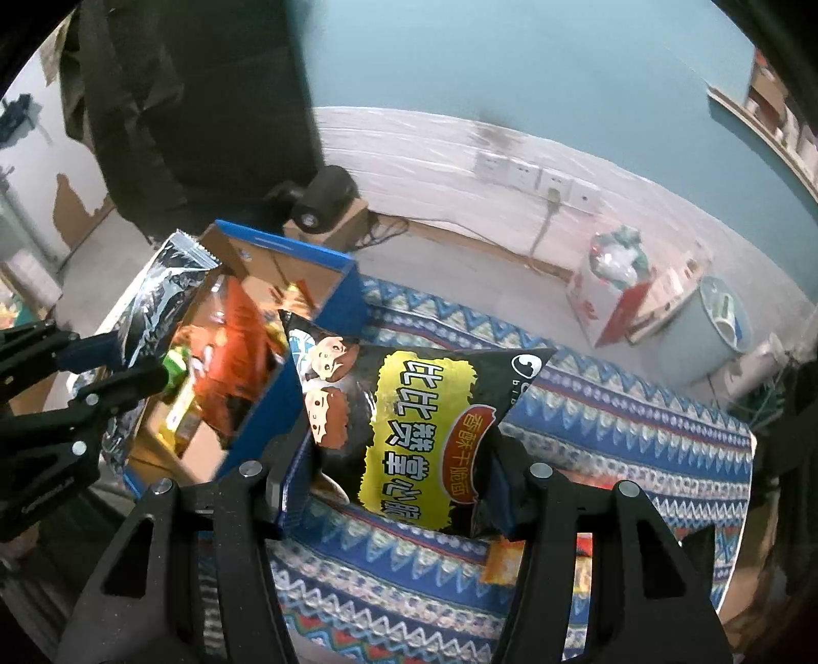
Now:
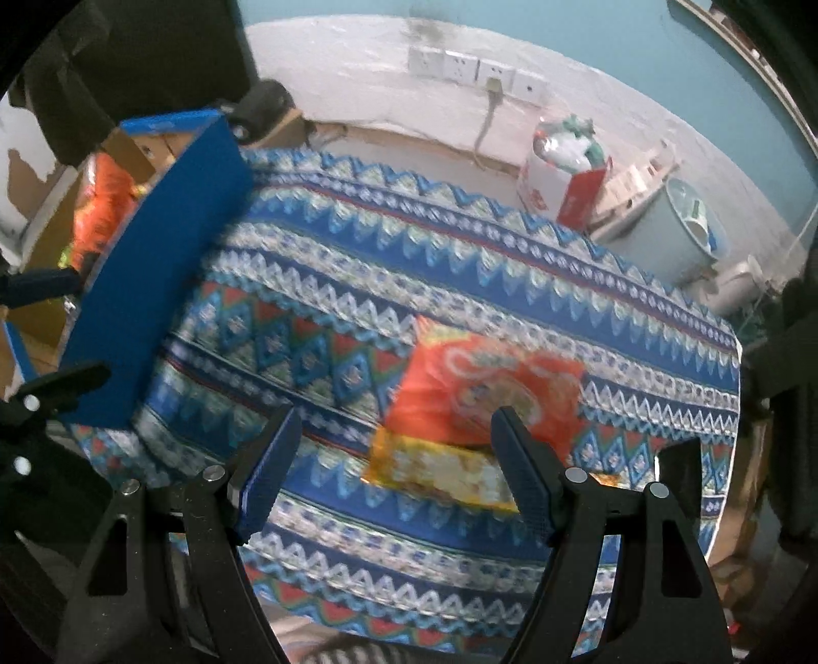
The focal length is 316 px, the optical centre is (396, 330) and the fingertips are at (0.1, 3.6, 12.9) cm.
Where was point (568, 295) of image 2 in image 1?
[626, 430]
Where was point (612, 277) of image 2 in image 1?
[659, 411]
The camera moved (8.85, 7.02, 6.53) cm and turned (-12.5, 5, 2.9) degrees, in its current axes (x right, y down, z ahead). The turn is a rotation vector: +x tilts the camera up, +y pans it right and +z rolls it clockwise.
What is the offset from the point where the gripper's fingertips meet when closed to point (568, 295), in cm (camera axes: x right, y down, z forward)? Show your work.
In image 1: (626, 430)
Lens distortion: too large to triangulate
Depth by eye ~ 26.0 cm
Right of the camera ~ 15.9 cm
Down from the camera ~ -3.2 cm
Offset = (right, down, depth) - fingertips = (15.9, -3.2, 26.0) - (0.1, 3.6, 12.9) = (15.8, -6.8, 13.1) cm
Is that point where the fingertips would close? no
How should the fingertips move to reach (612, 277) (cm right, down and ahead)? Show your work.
In image 1: (659, 411)
Lens distortion: too large to triangulate
Depth by eye ~ 25.3 cm
Right of the camera ~ 21.2 cm
Down from the camera ~ -5.2 cm
Offset = (right, down, depth) - fingertips = (21.2, -5.2, 25.3) - (0.1, 3.6, 12.9) = (21.1, -8.8, 12.4) cm
Is that point where the fingertips would close? no
